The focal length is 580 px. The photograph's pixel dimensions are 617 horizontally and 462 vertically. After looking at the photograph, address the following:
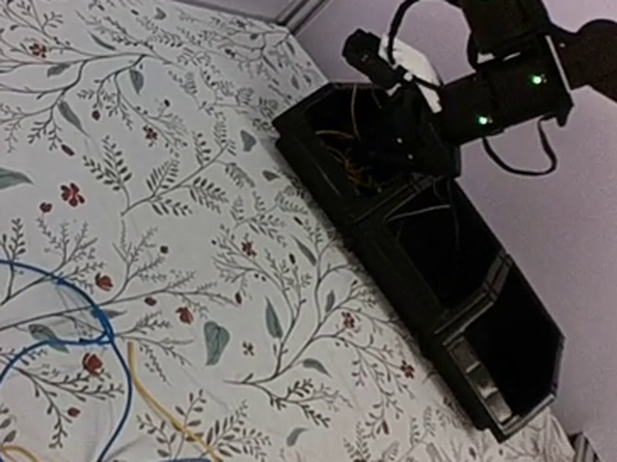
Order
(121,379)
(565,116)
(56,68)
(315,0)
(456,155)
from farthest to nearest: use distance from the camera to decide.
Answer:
(315,0) → (456,155) → (565,116) → (56,68) → (121,379)

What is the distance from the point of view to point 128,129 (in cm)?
40.3

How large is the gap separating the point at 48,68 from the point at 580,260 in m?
0.65

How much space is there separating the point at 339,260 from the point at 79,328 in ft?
0.90

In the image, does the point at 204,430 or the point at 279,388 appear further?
the point at 279,388

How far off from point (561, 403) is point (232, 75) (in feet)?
2.02

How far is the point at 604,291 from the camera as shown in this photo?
2.269 ft

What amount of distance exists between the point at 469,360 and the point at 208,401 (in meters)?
0.27

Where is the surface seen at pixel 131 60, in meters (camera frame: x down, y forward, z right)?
(-0.145, 0.459, -0.148)

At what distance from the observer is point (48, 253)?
292mm

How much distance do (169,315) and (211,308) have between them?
0.04 meters

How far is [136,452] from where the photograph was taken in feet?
0.87

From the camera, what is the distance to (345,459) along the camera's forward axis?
1.219ft

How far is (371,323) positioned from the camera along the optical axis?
49.2 centimetres

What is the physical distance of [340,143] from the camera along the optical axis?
54.0 centimetres

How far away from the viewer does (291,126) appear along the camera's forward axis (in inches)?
20.20

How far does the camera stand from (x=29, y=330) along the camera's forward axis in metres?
0.26

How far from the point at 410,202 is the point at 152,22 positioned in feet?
0.99

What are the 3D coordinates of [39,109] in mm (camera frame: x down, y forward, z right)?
(-79, 347, -176)

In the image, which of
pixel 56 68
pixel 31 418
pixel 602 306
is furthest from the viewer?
pixel 602 306

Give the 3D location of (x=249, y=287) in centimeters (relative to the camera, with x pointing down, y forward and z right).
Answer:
(4.0, 40.3, -4.1)

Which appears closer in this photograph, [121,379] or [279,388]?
[121,379]
